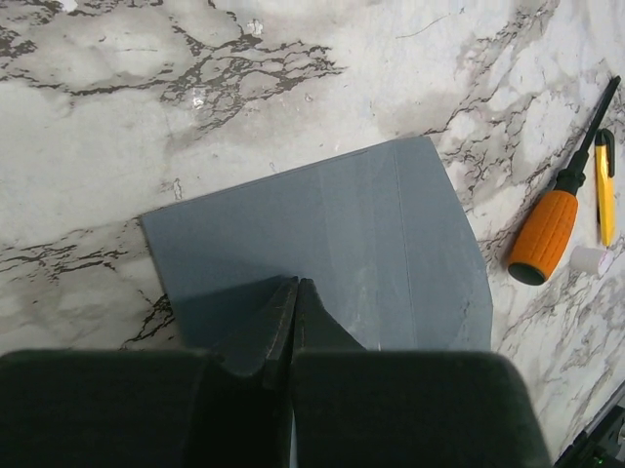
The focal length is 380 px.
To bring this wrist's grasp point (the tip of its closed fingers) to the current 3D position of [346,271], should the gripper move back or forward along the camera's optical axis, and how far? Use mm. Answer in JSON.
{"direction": "forward", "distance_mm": 20}

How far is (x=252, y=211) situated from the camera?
138 mm

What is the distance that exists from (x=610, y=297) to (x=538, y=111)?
10.19 inches

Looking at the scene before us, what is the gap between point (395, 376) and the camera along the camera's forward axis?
3.2 cm

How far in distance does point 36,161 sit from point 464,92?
185mm

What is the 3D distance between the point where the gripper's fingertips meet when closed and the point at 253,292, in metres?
0.018

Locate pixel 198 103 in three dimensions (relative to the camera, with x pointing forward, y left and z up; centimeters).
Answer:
(12.1, 3.7, 4.3)

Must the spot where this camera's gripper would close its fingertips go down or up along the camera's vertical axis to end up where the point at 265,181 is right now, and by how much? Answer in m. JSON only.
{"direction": "up", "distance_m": 0.039}

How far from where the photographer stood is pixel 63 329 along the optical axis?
111mm

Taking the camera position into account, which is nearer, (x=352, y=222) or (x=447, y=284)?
(x=352, y=222)

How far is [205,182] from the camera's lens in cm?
12.7

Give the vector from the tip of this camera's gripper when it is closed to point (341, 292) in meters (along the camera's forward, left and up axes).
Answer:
(0.021, -0.018, -0.005)

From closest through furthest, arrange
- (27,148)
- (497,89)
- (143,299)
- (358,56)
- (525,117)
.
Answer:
(27,148)
(143,299)
(358,56)
(497,89)
(525,117)

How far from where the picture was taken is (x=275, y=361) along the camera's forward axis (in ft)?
0.236

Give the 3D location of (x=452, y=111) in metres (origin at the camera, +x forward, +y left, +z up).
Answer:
(0.191, -0.069, 0.064)

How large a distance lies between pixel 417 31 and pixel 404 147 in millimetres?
51

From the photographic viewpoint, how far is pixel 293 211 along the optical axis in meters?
0.148

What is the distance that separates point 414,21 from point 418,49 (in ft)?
0.037

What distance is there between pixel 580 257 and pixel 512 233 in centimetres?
10.5

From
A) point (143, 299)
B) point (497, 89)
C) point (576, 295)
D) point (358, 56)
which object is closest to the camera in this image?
point (143, 299)

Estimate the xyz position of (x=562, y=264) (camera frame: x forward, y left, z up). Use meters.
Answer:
(0.303, -0.197, -0.021)

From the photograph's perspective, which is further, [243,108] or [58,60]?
[243,108]

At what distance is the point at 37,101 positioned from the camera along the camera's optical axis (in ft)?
0.321

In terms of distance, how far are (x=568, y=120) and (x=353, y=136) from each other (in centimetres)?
19.7

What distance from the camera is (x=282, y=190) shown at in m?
0.143

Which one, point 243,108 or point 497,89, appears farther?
point 497,89

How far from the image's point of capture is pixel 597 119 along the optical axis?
27.6 centimetres
